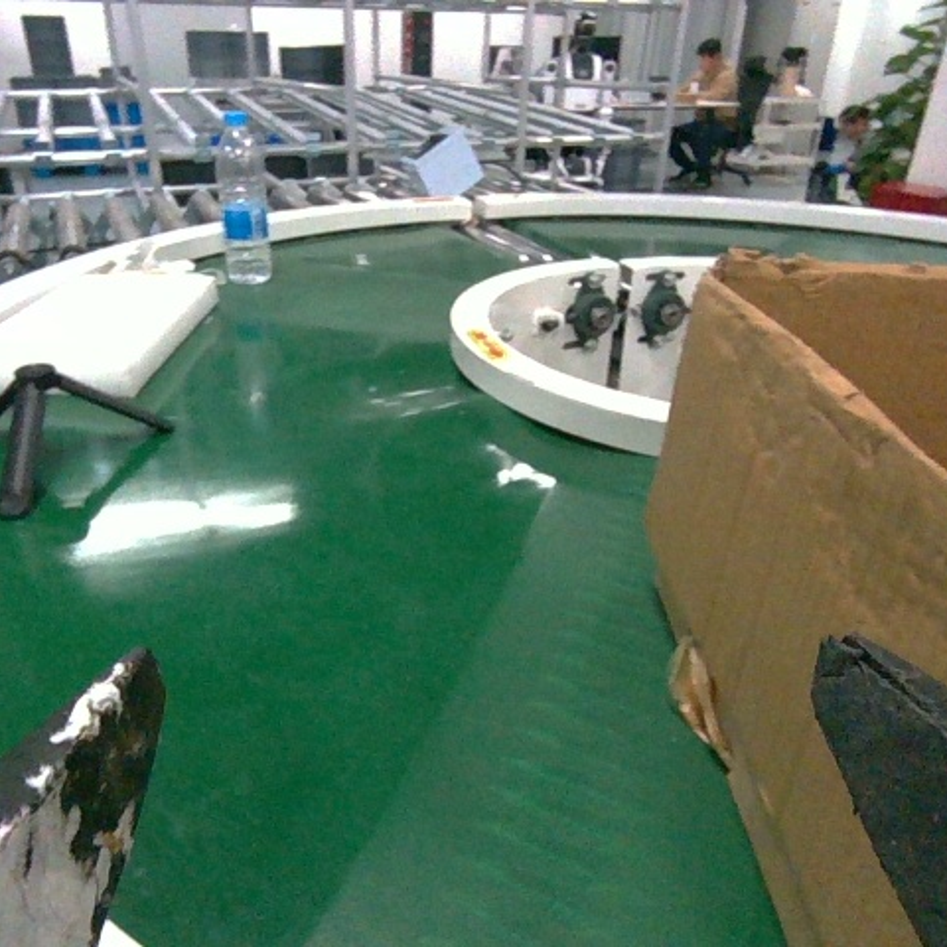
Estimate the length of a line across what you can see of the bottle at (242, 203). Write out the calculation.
True size ≈ 21.6 cm
Edge pixels: (233, 111), (251, 284)
Apparent size = √((251 - 233)² + (284 - 111)²) = 174 px
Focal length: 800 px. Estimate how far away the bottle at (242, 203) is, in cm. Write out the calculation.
Distance from the camera = focal length × true size / apparent size = 800 × 21.6 / 174 = 99.3 cm
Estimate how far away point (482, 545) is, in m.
0.536
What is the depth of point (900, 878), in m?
0.086
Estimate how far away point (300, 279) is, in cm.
112.2
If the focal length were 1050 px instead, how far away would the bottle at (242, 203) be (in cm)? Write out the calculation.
Distance from the camera = focal length × true size / apparent size = 1050 × 21.6 / 174 = 130.3 cm
